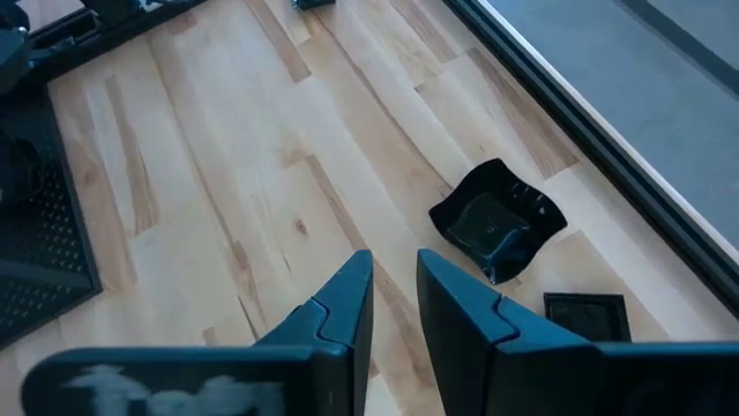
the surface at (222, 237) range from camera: 0.39 metres
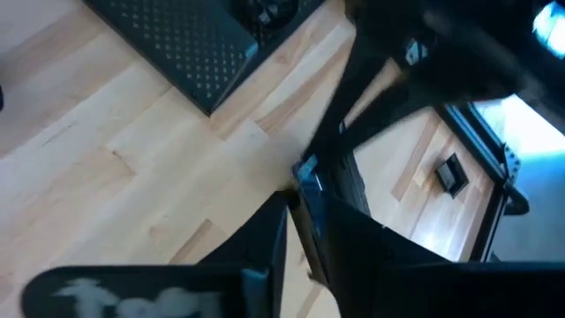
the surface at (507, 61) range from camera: 0.10 metres
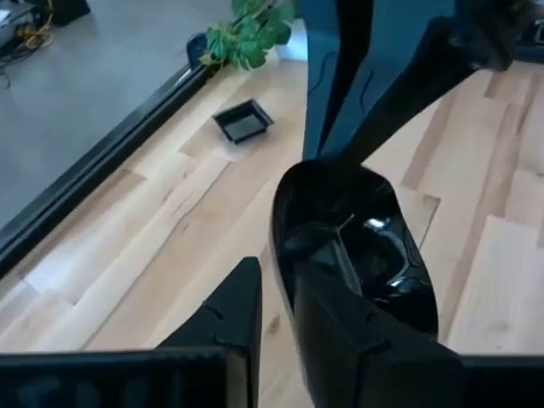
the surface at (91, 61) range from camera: 2.45 metres
